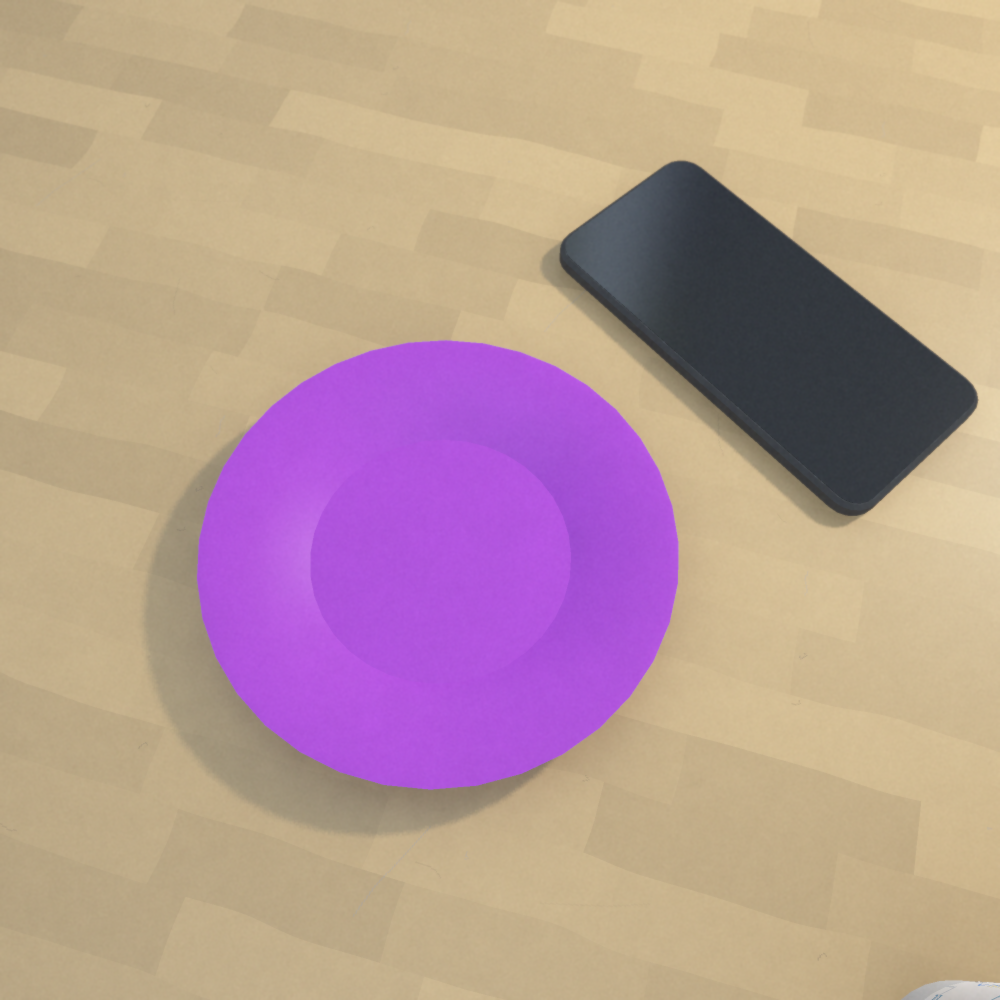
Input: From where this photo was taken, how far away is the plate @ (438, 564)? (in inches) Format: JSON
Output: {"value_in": 13}
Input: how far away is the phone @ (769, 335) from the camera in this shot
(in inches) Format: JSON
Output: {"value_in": 14}
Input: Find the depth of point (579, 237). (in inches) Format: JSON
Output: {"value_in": 15}
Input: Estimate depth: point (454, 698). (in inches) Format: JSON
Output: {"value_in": 12}
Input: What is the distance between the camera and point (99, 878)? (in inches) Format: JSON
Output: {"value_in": 12}
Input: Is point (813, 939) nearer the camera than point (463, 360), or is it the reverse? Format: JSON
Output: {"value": "point (813, 939)"}
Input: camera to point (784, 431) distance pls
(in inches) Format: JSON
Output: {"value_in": 14}
